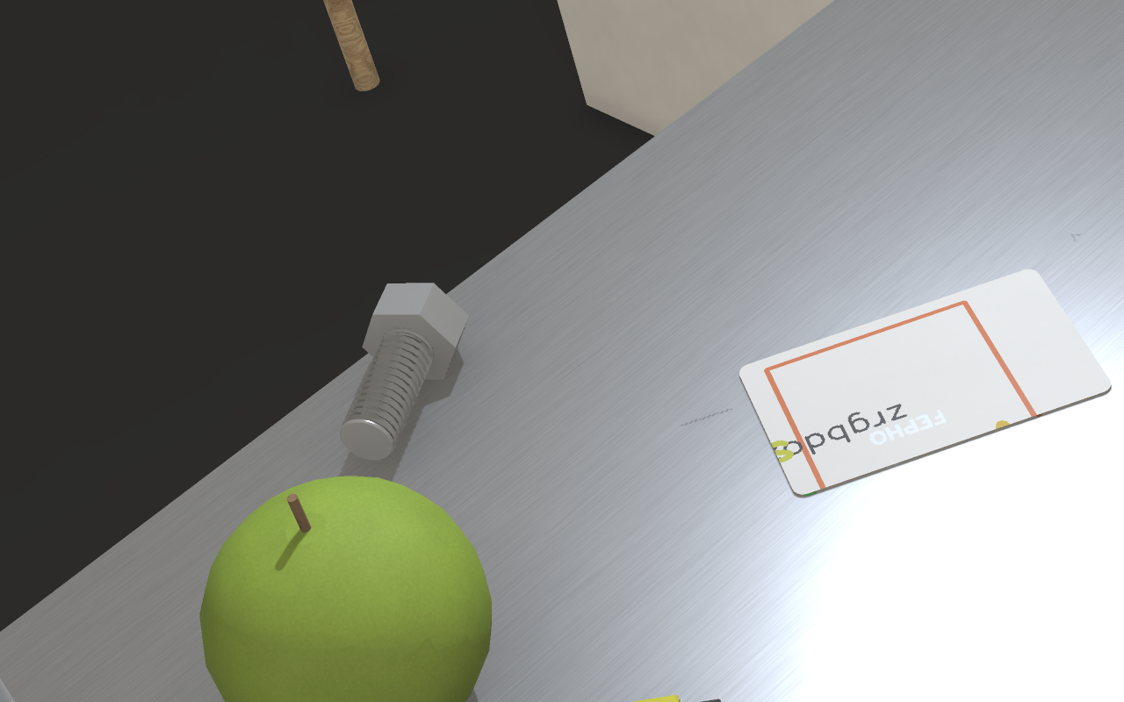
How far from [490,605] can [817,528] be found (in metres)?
0.088

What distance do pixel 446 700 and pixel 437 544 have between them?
3.6cm

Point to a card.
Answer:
(921, 382)

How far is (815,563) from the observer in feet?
1.819

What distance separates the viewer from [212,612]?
1.694 ft

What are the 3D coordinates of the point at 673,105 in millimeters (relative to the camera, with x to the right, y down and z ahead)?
(108, -236, 2168)

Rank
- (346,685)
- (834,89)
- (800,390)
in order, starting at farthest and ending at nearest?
(834,89) > (800,390) > (346,685)

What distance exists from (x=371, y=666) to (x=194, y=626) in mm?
104

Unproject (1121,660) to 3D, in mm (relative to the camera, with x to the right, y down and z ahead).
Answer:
(127, 70, 511)

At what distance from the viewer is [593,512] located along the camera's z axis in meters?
0.586

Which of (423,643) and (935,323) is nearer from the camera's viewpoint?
(423,643)

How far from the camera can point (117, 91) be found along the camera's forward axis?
254.6cm

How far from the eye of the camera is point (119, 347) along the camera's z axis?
2190mm

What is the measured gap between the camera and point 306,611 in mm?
501

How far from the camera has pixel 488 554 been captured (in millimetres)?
584

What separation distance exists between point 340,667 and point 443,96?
191.3cm

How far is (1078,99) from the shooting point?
2.183 feet

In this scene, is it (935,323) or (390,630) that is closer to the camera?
(390,630)
